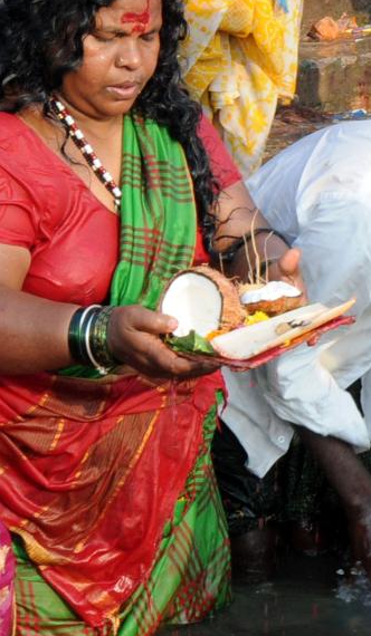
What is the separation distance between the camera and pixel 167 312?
2.99 meters

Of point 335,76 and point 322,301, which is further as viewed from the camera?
point 335,76

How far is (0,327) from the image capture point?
295 centimetres

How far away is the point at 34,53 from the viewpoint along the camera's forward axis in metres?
3.21

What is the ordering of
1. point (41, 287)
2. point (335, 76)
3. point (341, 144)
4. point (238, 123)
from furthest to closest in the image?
point (335, 76), point (238, 123), point (341, 144), point (41, 287)

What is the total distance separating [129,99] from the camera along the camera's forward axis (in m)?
3.27

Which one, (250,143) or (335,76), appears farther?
(335,76)

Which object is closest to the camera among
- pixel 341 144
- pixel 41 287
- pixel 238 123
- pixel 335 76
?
pixel 41 287

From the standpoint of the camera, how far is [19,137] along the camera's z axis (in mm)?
3175

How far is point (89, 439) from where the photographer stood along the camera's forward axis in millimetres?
3278

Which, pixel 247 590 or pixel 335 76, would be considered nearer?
pixel 247 590

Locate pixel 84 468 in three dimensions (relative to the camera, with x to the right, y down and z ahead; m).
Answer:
(-0.22, 0.33, 3.29)

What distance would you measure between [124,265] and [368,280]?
679 mm

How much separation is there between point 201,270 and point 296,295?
0.24m

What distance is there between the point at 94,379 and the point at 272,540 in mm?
977

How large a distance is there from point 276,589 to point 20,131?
4.63ft

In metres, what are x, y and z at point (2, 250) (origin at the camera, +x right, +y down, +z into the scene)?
(-0.37, -0.14, 3.05)

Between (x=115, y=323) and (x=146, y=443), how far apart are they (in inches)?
22.4

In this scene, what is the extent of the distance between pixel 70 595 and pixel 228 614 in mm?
515

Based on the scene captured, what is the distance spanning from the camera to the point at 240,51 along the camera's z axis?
15.7 feet

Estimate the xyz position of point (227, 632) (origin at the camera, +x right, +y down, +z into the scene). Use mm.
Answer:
(101, 756, 3571)

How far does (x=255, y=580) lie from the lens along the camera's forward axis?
12.8 feet

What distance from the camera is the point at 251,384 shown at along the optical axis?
382 centimetres
